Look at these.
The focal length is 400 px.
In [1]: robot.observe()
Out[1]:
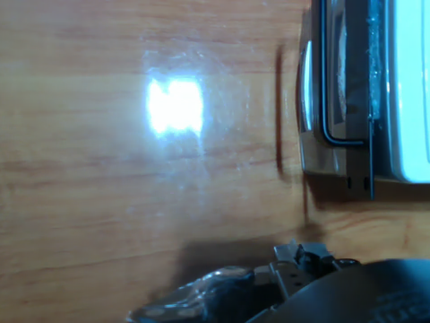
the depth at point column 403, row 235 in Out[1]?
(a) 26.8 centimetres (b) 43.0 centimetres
b
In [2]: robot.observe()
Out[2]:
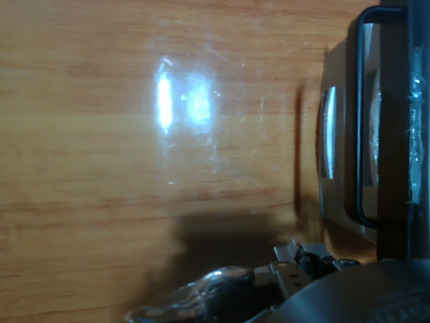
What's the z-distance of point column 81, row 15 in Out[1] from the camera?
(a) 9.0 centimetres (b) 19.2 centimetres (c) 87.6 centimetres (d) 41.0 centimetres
d
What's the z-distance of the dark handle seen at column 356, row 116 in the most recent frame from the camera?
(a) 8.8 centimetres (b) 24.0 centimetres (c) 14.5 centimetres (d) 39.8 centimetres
b
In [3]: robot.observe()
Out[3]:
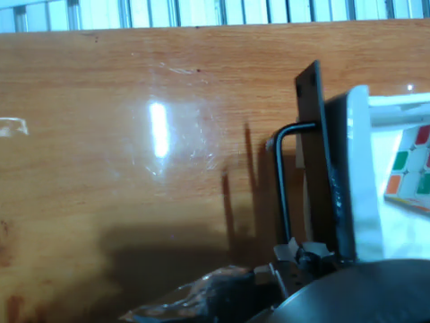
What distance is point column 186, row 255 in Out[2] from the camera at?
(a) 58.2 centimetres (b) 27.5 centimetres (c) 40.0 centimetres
c
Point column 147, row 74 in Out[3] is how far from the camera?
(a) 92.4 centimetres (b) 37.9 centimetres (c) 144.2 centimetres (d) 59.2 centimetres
b
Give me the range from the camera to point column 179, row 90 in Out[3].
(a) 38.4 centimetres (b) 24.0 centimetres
a
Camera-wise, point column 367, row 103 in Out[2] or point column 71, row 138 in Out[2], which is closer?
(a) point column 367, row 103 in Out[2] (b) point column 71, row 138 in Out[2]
a
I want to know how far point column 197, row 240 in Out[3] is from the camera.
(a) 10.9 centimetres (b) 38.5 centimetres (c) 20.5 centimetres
b
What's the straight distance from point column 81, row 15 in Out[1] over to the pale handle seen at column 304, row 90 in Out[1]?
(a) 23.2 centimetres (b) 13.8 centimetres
a
